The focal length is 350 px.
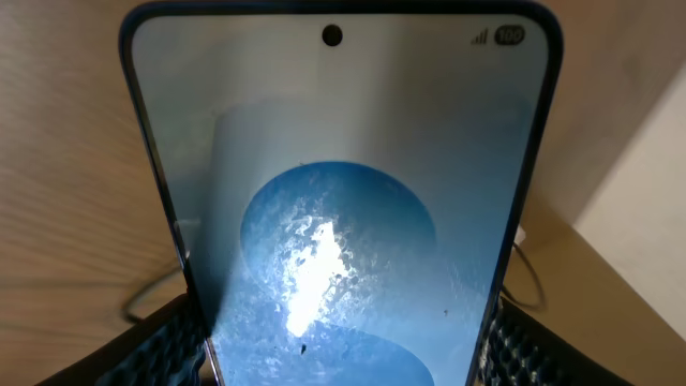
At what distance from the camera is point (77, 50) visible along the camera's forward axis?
0.403 ft

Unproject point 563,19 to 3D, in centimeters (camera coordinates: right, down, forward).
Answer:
(14.1, -11.3, 22.4)

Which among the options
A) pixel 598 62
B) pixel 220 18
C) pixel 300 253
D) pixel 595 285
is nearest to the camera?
pixel 220 18

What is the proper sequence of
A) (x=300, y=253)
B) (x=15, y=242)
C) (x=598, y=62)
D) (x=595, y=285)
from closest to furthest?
(x=300, y=253), (x=15, y=242), (x=598, y=62), (x=595, y=285)

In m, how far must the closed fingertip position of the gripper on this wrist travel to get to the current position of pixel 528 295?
0.922

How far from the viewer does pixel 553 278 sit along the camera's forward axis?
2.834 ft

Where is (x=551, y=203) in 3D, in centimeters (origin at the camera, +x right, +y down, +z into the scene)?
(34.6, 1.6, 58.2)

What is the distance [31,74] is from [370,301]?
142 millimetres

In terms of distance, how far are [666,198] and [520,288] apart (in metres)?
0.417

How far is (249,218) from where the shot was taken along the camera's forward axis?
0.251ft

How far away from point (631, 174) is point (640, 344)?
1.402 ft

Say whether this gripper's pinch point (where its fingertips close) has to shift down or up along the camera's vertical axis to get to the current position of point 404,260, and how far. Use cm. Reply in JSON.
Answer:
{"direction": "up", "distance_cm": 1.9}

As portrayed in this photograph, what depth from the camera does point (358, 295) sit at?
8.4cm

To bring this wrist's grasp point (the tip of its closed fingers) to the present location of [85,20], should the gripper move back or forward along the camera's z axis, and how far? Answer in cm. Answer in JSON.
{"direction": "forward", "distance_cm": 2.2}

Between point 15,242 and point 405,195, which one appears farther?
point 15,242

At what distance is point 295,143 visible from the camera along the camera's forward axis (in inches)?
2.70

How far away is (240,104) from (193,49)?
0.48 inches

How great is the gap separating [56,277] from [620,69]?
0.466 meters

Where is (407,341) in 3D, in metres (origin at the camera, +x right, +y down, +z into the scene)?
(0.016, 0.038, 0.090)

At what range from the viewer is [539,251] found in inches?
35.63

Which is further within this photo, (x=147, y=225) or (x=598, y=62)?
(x=598, y=62)

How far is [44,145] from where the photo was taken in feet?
0.471

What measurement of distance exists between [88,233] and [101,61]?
10.9cm

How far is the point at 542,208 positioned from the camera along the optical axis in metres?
0.589

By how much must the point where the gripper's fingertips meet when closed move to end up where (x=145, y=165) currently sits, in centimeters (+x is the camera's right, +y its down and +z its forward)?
(-9.9, -4.8, 7.8)

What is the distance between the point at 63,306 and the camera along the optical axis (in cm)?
23.2

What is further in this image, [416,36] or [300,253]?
[300,253]
